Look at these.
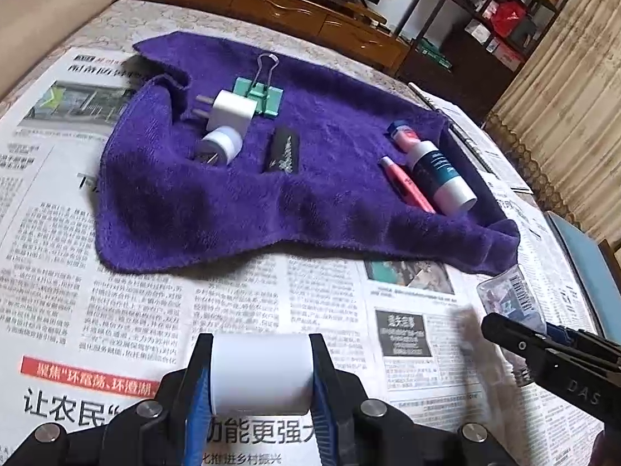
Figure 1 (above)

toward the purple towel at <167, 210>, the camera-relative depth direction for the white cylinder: farther
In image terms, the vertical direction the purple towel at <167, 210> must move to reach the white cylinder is down.
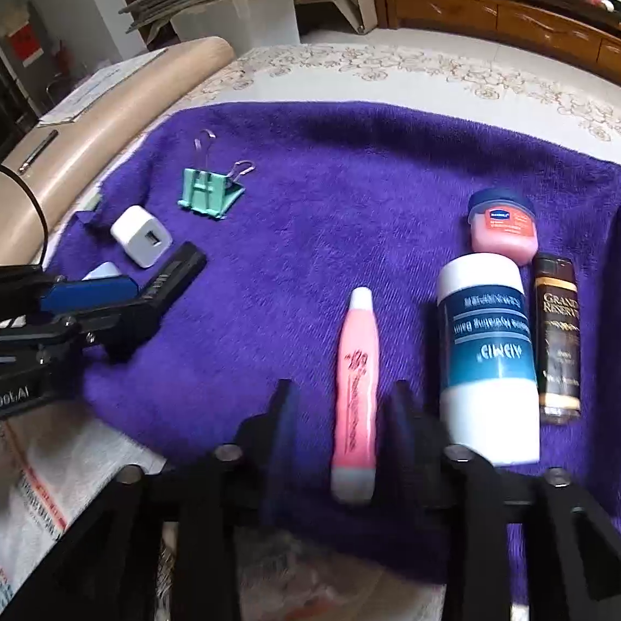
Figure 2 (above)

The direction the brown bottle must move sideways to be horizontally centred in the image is left.
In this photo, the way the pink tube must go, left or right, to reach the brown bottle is right.
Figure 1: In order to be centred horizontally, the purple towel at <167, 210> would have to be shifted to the right.
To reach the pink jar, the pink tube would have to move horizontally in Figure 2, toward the right.
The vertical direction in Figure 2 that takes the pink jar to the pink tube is down.
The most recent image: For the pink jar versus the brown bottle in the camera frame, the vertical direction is up.
